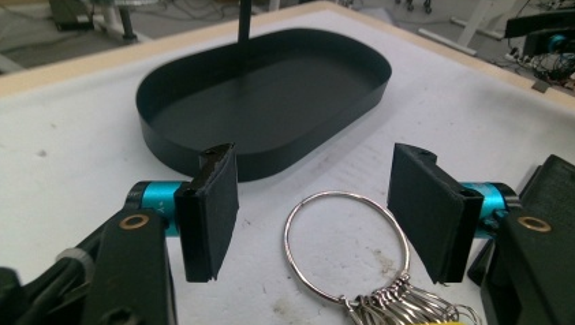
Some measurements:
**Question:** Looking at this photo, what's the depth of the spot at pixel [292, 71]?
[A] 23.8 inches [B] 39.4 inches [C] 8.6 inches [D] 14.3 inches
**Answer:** [D]

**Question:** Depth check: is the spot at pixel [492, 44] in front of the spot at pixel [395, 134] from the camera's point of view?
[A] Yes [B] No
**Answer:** [B]

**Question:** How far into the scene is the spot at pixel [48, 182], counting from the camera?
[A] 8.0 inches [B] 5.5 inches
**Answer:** [A]

